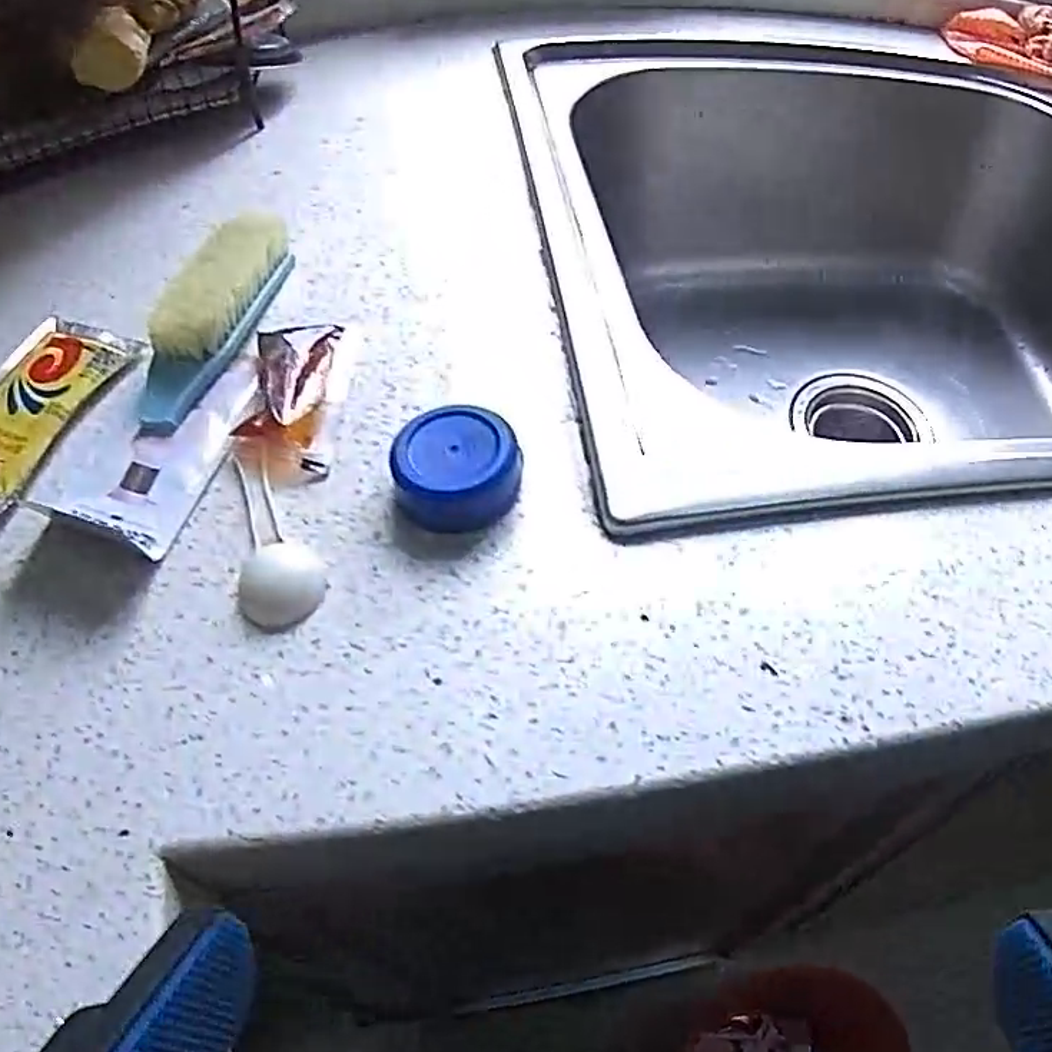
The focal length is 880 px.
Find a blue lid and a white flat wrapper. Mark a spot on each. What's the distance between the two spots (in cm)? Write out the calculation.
Blue lid: pixel (454, 464), depth: about 27.2 cm
White flat wrapper: pixel (143, 487), depth: about 28.3 cm
Difference in the image plane: about 12.1 cm
Depth difference = 28.3 - 27.2 = 1.1 cm
Total distance = sqrt(difference in the image plane^2 + depth difference^2) = sqrt(12.1^2 + 1.1^2) = 12.1 cm
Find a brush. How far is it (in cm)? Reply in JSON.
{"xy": [218, 318], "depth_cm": 29.4}
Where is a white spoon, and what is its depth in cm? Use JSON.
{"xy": [279, 566], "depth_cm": 26.4}
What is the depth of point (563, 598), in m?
0.272
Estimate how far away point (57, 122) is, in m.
0.362
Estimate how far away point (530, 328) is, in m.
0.329
